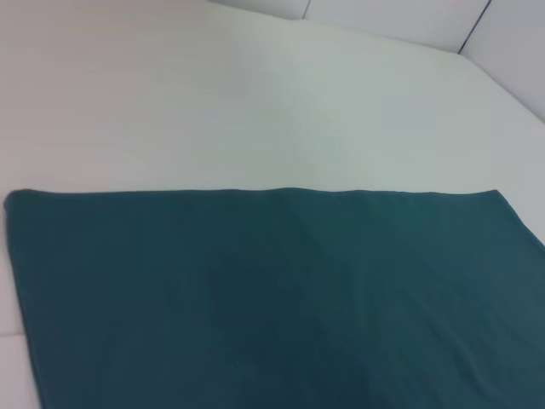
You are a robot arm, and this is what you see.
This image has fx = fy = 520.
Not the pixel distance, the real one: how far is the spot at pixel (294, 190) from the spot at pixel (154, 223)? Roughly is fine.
Around 15 centimetres.

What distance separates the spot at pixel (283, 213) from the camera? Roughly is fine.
Approximately 46 centimetres.

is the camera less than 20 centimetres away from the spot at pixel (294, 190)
No.

